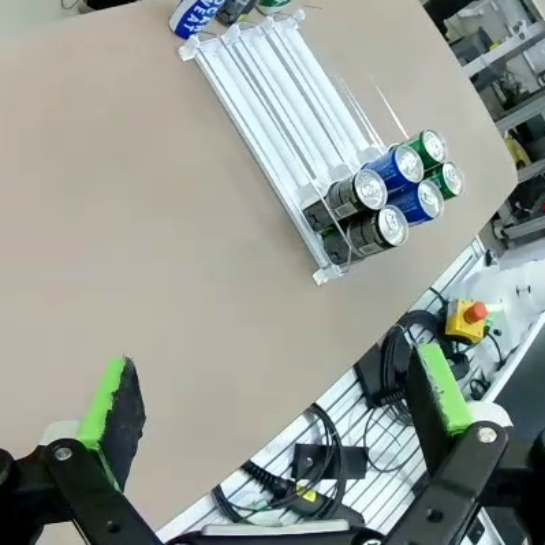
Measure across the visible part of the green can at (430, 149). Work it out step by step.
Real span ≈ 5.1 cm
Opposite edges: (419, 132), (440, 163)
Span in the image = √((440 − 419)² + (163 − 132)²) = 37 px
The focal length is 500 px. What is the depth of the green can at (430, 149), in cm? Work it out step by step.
Depth = focal length × real span ÷ span in the image = 500 × 5.1 ÷ 37 = 68.9 cm
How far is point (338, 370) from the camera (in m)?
0.642
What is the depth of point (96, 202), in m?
0.549
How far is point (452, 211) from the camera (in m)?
0.862
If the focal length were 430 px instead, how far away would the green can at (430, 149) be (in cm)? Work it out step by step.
Depth = focal length × real span ÷ span in the image = 430 × 5.1 ÷ 37 = 59.3 cm
